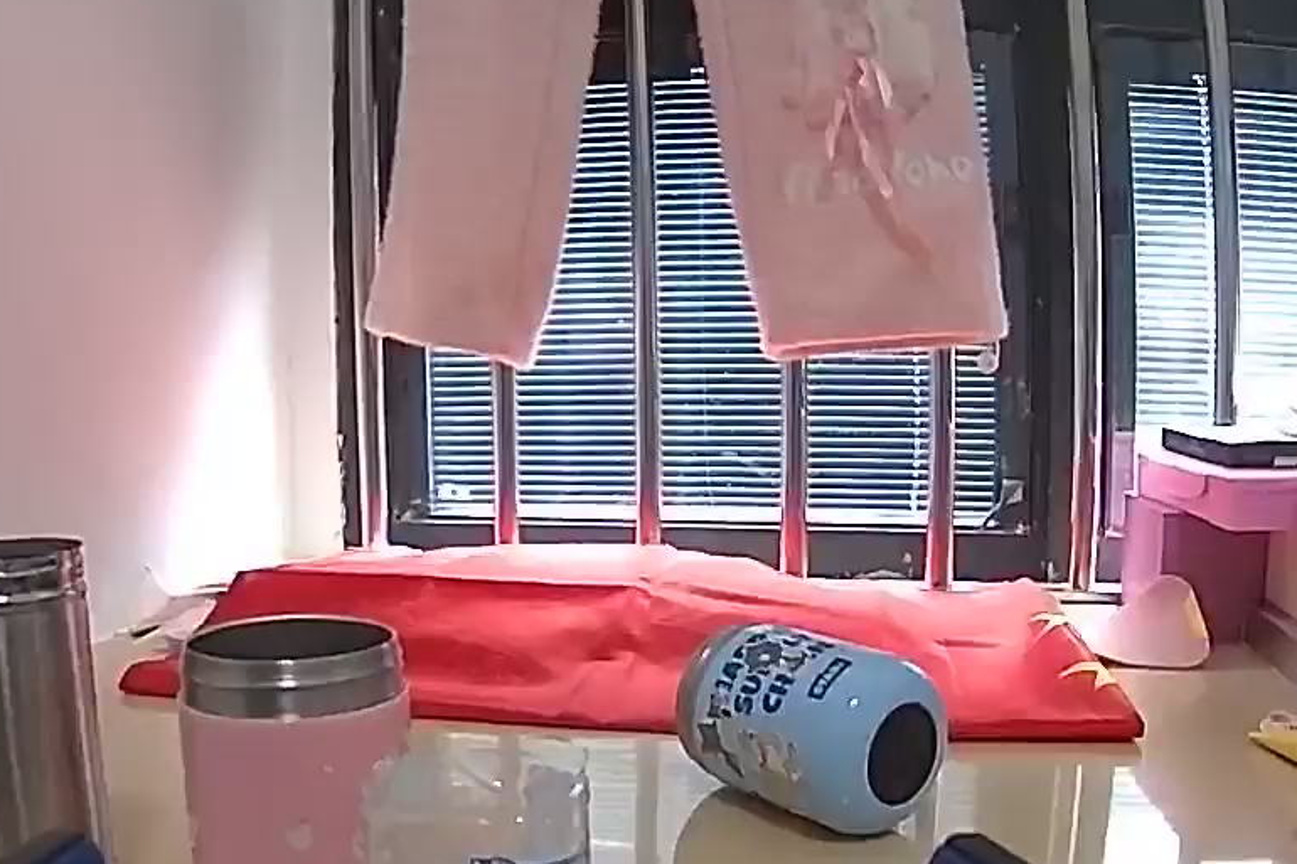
Which is further into the scene, the blue cup at x=819, y=726 or the red cloth? Reply in plain English. When the blue cup at x=819, y=726 and the red cloth are compared by camera distance, the farther is the red cloth.
The blue cup at x=819, y=726: how wide? Reply in plain English. The real width of the blue cup at x=819, y=726 is roughly 77 mm.
How far is the pink cup at x=295, y=711 from me, looking through this camera? Reply in plain English. From the lens, the pink cup at x=295, y=711 is about 398 mm away.
